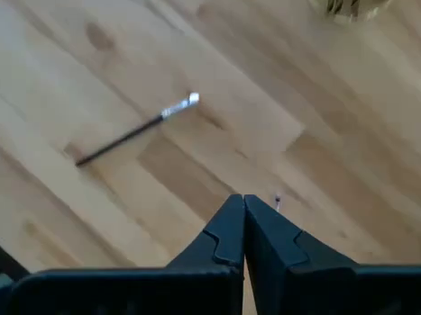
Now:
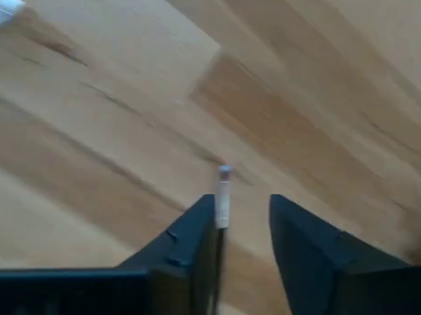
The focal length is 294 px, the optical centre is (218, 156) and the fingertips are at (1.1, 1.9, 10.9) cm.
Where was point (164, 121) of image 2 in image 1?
[266, 166]
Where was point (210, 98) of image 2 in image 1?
[294, 155]
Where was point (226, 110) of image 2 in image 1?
[304, 163]
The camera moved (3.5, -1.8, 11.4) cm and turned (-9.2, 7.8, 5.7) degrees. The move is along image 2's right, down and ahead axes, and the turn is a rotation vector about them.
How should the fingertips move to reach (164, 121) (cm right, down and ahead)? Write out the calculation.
In image 1: (266, 166)
Lens distortion: small
Corrected for the turn = (266, 166) rotated by (9.2, -7.8, -5.7) degrees = (224, 116)
Parallax in x = 224 - 164 = 60 px
Pixels from centre = 224 - 218 = 6 px
Depth = (focal length × move right - pixels from centre × move ahead) / parallax = (294 × 3.5 - 6 × 11.4) / 60 = (1029 - 68.4) / 60 = 960.6 / 60 = 16.0 cm
Right of the camera = (x - centre x) × depth / focal length = (164 - 218) × 16.0 / 294 = -2.9 cm
Down from the camera = (y - centre y) × depth / focal length = (121 - 156) × 16.0 / 294 = -1.9 cm
From the fingertips = (right, down, depth) - fingertips = (-2.9, -1.9, 16.0) - (1.1, 1.9, 10.9) = (-4.0, -3.8, 5.1) cm
If I closed now, would that point be between the fingertips? no
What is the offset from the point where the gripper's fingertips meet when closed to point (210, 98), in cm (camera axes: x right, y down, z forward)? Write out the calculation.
In image 1: (294, 155)
Lens distortion: small
Corrected for the turn = (294, 155) rotated by (9.2, -7.8, -5.7) degrees = (251, 102)
Parallax in x = 251 - 210 = 41 px
Pixels from centre = 251 - 218 = 33 px
Depth = (focal length × move right - pixels from centre × move ahead) / parallax = (294 × 3.5 - 33 × 11.4) / 41 = (1029 - 376.2) / 41 = 652.8 / 41 = 15.9 cm
Right of the camera = (x - centre x) × depth / focal length = (210 - 218) × 15.9 / 294 = -0.4 cm
Down from the camera = (y - centre y) × depth / focal length = (98 - 156) × 15.9 / 294 = -3.1 cm
From the fingertips = (right, down, depth) - fingertips = (-0.4, -3.1, 15.9) - (1.1, 1.9, 10.9) = (-1.5, -5.0, 5.0) cm
If I closed now, would that point be between the fingertips? no
